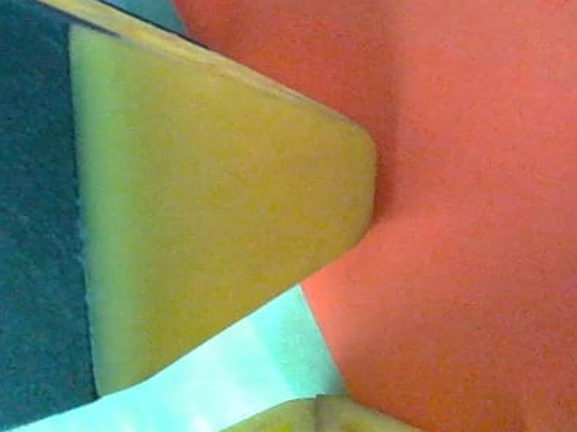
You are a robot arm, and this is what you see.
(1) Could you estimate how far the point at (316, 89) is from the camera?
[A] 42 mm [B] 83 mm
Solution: B
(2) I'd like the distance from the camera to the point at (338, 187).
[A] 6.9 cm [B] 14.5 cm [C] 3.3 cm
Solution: A
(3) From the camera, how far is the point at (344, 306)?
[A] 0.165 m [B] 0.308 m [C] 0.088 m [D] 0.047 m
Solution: C
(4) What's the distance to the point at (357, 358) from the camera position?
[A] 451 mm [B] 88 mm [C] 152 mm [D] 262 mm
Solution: B
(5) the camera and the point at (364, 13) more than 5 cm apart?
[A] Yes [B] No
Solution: A
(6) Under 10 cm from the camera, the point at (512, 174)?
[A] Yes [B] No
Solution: A
